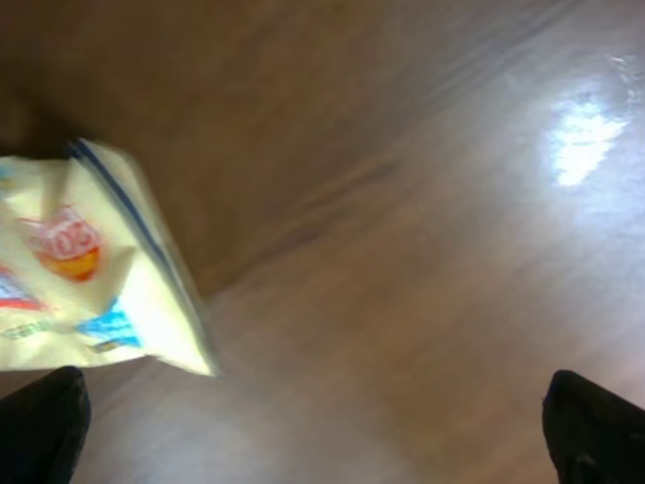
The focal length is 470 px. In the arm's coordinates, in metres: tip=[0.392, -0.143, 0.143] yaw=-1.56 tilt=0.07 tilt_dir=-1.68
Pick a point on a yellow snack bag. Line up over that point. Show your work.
Yellow snack bag: pixel (19, 275)
Going straight down, the gripper lands at: (294, 162)
Offset right in the image ≈ -0.115 m
Offset up in the image ≈ -0.032 m
Image right, in the arm's axes = (cos(yaw), sin(yaw)) = (cos(-1.56), sin(-1.56)) = (0.011, -1.000)
Image up, in the arm's axes = (-sin(yaw), cos(yaw)) = (1.000, 0.011)
Move = offset right · image right + offset up · image up = -0.115 · (0.011, -1.000) + (-0.032) · (1.000, 0.011) = (-0.033, 0.115) m
Goal = tip + move = (0.392, -0.143) + (-0.033, 0.115) = (0.359, -0.028) m
Distance to move = √((-0.033)² + 0.115²) = 0.120 m
Lined up already (within 0.02 m)? 0.120 ≥ 0.02, so no
